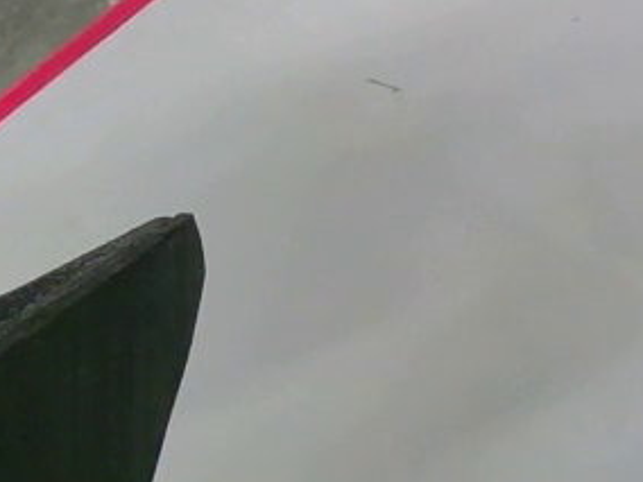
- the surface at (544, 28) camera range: 32.3 centimeters
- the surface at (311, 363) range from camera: 31.0 centimeters
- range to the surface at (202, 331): 30.0 centimeters
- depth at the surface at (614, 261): 34.1 centimeters
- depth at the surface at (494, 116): 32.0 centimeters
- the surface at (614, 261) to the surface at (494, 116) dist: 7.1 centimeters
